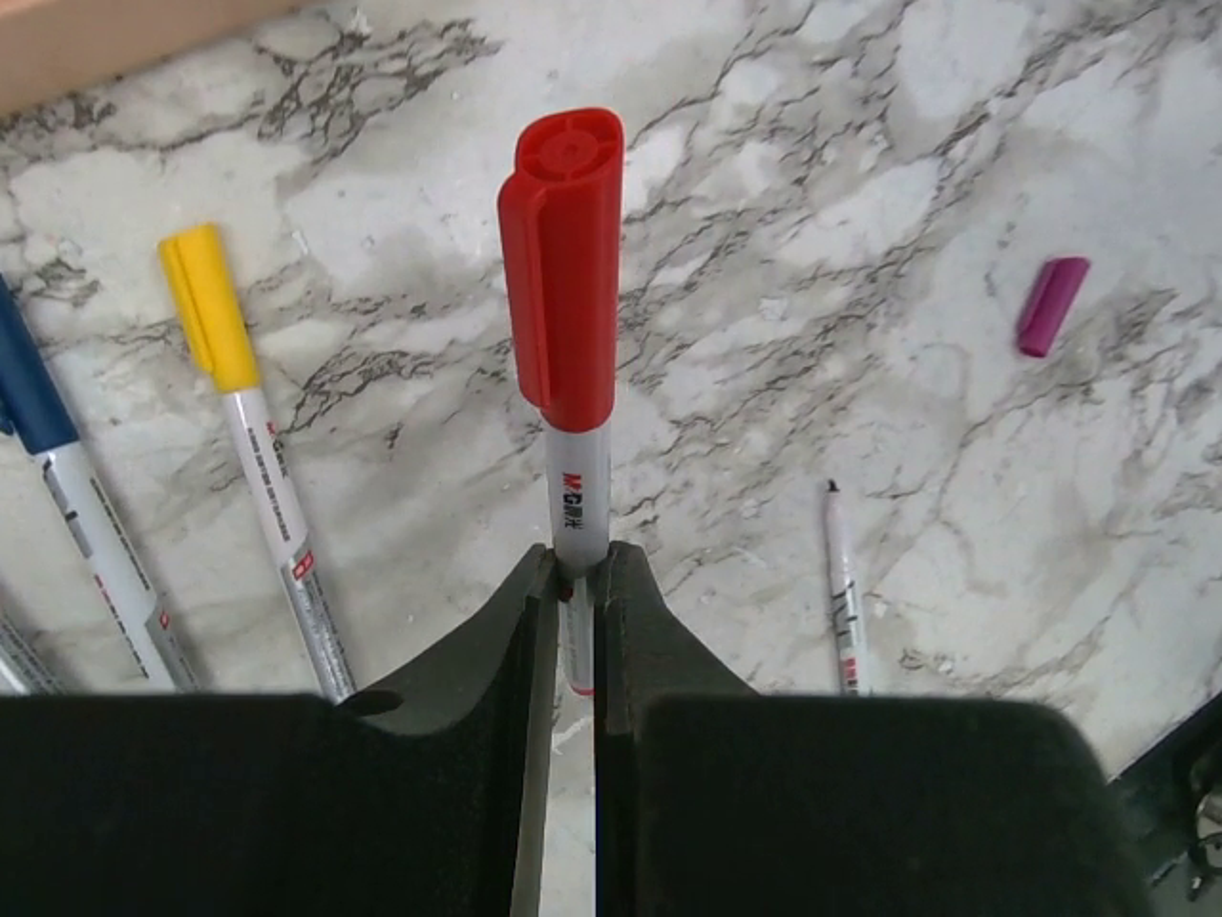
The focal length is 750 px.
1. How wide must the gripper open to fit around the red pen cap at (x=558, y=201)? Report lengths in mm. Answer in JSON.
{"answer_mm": 12}
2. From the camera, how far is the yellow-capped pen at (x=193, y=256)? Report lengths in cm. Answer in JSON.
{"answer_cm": 17.9}
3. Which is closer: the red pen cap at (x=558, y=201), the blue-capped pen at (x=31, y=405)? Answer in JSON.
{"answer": "red pen cap"}
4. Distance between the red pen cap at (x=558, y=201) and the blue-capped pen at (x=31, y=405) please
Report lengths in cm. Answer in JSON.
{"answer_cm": 16.2}
